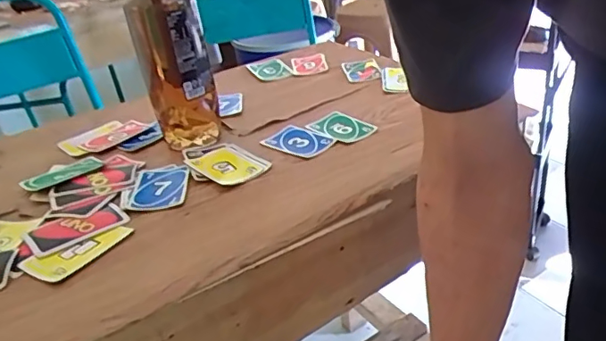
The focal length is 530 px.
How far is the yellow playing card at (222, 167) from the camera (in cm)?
61.5
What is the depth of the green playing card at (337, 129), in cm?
68.2
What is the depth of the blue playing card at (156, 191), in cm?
58.1
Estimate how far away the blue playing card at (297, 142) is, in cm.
66.1
